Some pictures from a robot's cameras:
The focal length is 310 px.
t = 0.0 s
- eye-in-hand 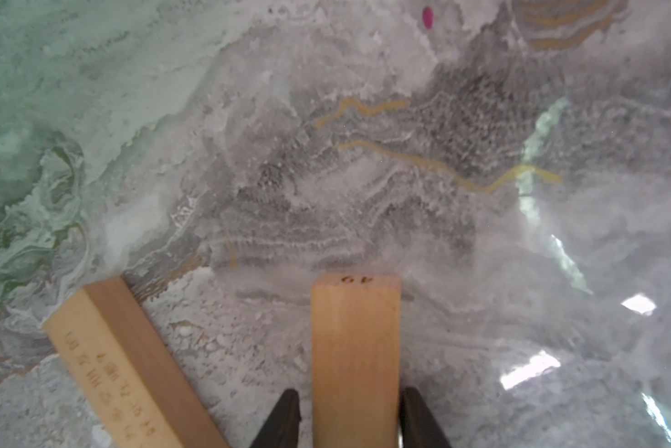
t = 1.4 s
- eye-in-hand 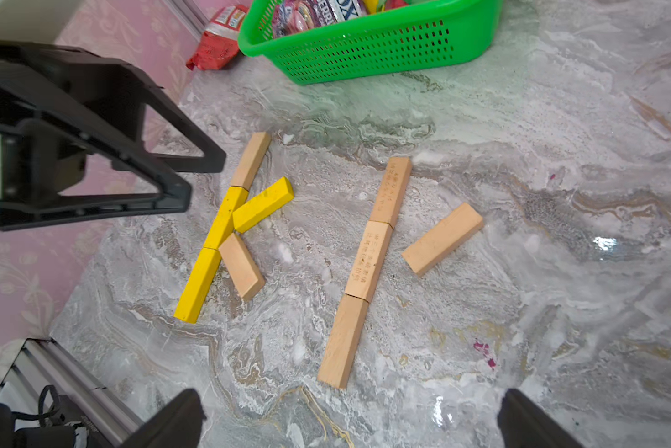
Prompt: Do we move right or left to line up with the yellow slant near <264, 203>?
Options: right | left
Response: left

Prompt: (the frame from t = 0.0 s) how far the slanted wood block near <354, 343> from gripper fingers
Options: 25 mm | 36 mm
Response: 25 mm

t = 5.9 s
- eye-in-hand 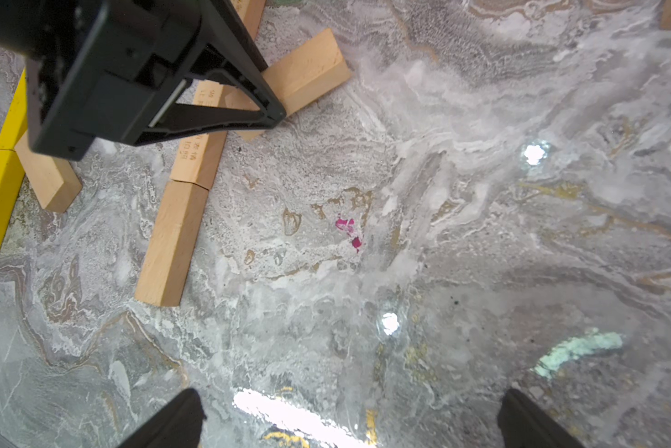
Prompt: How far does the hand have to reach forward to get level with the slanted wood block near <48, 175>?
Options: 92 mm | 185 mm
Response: 185 mm

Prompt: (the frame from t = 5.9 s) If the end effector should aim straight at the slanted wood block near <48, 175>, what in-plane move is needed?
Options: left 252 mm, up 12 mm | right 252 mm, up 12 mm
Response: left 252 mm, up 12 mm

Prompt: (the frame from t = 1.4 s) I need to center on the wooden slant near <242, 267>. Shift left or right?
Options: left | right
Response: left

